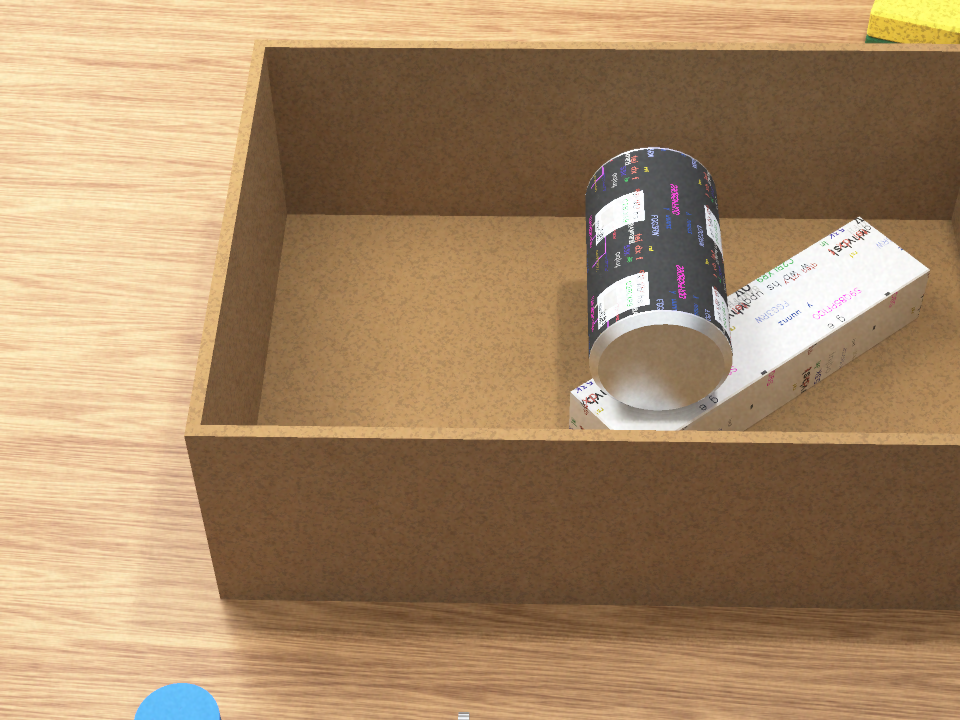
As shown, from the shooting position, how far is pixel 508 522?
753 mm

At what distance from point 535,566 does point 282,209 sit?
0.918 ft

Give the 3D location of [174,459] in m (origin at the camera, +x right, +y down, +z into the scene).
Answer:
(-0.151, 0.049, 0.858)

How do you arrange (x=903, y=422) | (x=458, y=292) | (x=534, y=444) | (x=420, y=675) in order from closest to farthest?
(x=534, y=444)
(x=420, y=675)
(x=903, y=422)
(x=458, y=292)

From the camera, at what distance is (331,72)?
2.929 feet

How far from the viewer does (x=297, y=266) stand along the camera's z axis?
0.942m

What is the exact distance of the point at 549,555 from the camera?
0.770m

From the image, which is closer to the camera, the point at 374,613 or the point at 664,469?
the point at 664,469

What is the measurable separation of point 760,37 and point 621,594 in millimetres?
430

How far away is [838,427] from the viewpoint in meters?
0.863

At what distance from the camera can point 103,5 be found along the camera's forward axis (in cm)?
110.3

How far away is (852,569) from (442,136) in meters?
0.320

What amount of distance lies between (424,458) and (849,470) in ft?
0.578

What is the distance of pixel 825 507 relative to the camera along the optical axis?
739 millimetres

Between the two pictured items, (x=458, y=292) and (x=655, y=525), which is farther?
(x=458, y=292)

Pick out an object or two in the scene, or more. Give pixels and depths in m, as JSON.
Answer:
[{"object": "box", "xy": [788, 333], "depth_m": 0.855}]

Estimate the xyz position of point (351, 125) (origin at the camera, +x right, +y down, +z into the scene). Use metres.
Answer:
(-0.068, -0.124, 0.919)

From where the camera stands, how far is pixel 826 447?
27.89 inches
